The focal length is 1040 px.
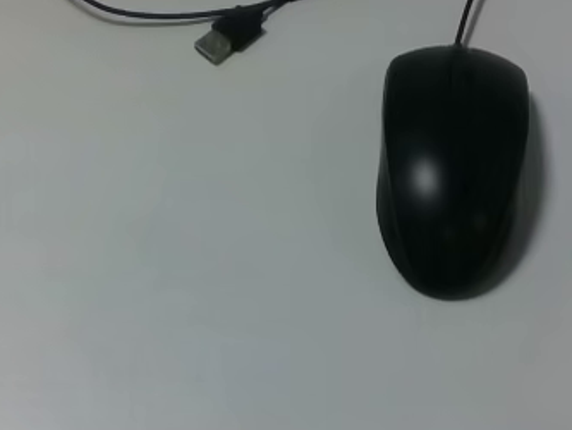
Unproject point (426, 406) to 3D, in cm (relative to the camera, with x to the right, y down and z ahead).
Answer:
(5.0, 6.8, 37.1)

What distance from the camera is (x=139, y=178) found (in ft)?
1.395

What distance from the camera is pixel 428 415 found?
0.369 metres

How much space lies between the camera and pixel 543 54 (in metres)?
0.458

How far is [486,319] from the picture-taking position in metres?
0.389

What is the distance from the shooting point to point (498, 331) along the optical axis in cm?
38.6

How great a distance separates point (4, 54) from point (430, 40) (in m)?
0.187

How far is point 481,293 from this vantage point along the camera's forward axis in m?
0.394

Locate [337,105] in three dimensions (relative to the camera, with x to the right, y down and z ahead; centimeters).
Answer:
(2.2, -4.6, 44.4)

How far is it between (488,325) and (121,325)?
13.7 centimetres

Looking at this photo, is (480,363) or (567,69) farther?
(567,69)

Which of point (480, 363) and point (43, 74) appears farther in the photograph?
point (43, 74)

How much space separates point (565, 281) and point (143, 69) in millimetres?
199

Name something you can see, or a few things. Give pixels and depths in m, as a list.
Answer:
- USB plug (227, 35): 0.461 m

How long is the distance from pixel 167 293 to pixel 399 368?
92mm

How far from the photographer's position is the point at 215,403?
0.372 meters

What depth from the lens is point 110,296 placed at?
396 millimetres
